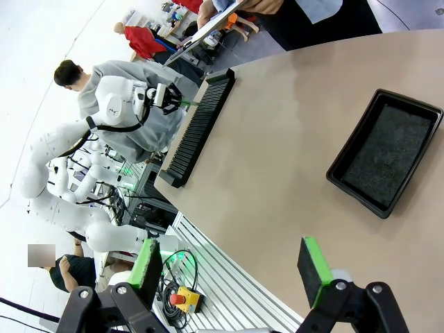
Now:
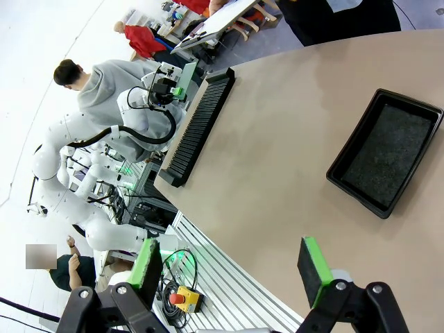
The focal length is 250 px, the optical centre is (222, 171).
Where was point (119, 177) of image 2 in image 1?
[119, 178]
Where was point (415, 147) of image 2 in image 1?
[414, 147]
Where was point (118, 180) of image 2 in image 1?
[118, 180]
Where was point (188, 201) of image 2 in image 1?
[188, 202]
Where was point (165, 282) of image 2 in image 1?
[165, 283]
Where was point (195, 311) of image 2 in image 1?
[195, 311]
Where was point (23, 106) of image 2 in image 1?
[23, 107]
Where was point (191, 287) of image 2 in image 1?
[192, 288]
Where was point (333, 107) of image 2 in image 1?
[333, 107]
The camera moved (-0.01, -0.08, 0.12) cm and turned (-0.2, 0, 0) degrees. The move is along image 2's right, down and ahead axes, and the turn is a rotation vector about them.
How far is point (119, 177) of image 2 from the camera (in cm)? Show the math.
Same point in image 1: (119, 178)
Lens distortion: too large to triangulate
Depth by eye ≈ 198.6 cm
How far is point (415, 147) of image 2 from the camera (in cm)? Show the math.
Same point in image 1: (414, 147)
Lens distortion: too large to triangulate
Depth by eye ≈ 29.4 cm
